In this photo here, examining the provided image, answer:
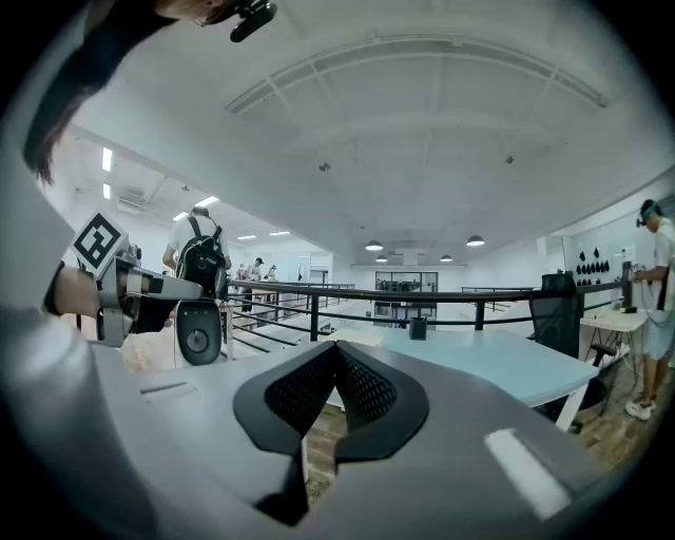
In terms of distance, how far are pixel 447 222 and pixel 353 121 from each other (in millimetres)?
4049

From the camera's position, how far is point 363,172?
123.39 inches

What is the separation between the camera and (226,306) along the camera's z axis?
59.61 inches

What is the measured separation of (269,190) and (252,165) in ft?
1.842

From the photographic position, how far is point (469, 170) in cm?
246.0

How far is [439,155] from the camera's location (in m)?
2.385

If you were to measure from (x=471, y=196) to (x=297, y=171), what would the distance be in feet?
13.893

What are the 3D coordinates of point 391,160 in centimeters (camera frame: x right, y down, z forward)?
(108.0, -205.7, 274.3)

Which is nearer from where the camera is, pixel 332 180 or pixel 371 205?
pixel 332 180

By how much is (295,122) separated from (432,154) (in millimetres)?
2543

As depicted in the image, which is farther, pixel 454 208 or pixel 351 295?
pixel 454 208

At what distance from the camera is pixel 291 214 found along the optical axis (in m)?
3.368

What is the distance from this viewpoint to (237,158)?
6.630 feet

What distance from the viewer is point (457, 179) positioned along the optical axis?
9.181ft

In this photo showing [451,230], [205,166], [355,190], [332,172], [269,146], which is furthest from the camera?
[451,230]

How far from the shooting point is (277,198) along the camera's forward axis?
115.39 inches

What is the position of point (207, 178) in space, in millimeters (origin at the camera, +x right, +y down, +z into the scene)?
(-1916, -1260, 1781)
